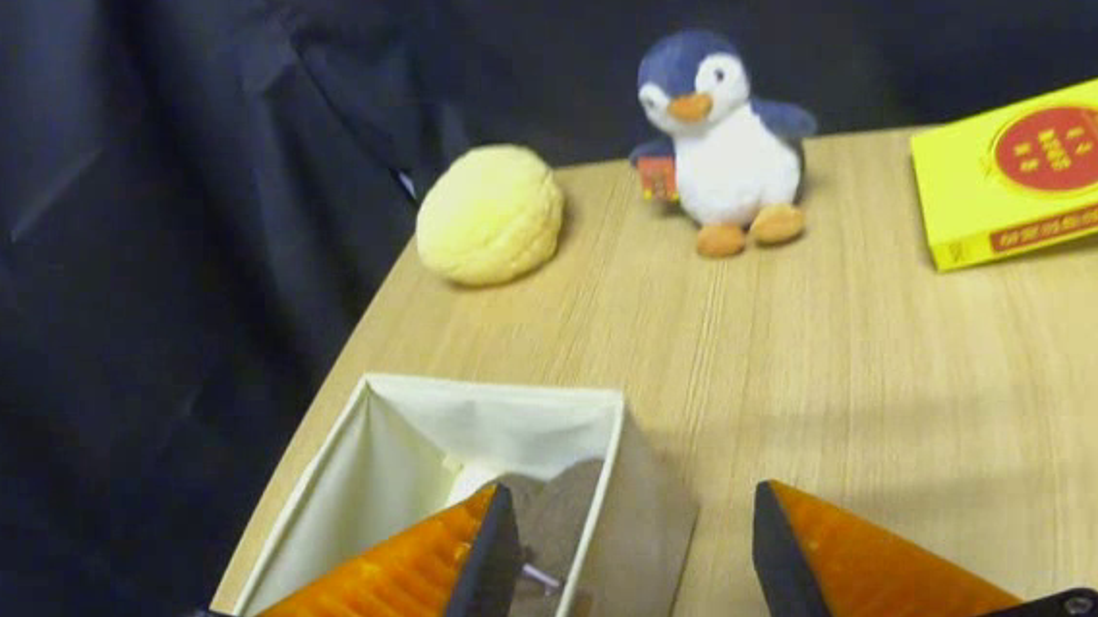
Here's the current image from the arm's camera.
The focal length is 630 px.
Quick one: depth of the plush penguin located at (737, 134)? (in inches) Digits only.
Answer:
21.9
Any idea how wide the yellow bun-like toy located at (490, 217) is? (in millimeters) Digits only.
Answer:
147
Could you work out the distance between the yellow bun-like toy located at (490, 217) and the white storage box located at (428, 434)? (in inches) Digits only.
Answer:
10.6
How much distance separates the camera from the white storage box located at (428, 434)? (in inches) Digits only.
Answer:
16.3
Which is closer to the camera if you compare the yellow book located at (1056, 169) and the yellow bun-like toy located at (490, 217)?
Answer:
yellow book
